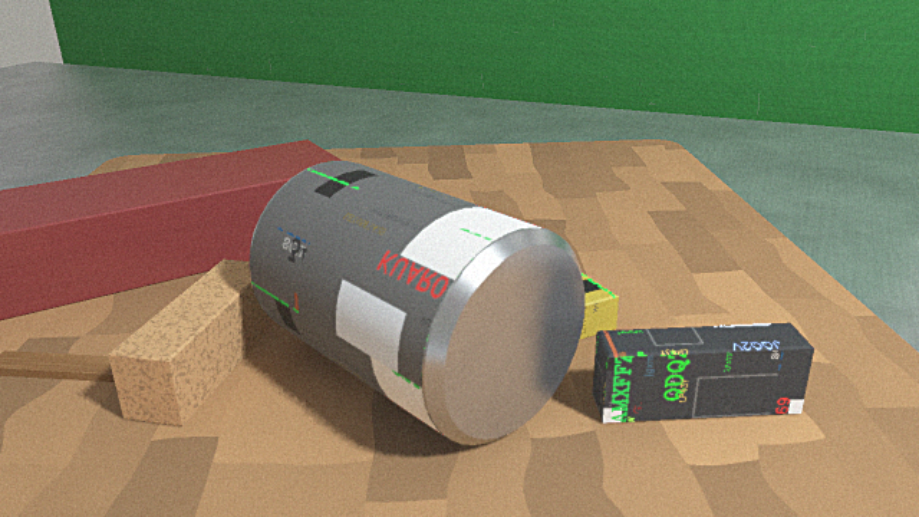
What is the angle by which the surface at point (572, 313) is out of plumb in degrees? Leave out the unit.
0
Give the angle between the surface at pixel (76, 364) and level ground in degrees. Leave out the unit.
0
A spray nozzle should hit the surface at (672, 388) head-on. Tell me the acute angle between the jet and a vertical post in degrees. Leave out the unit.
90
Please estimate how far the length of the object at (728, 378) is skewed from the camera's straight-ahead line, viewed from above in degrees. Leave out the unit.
87
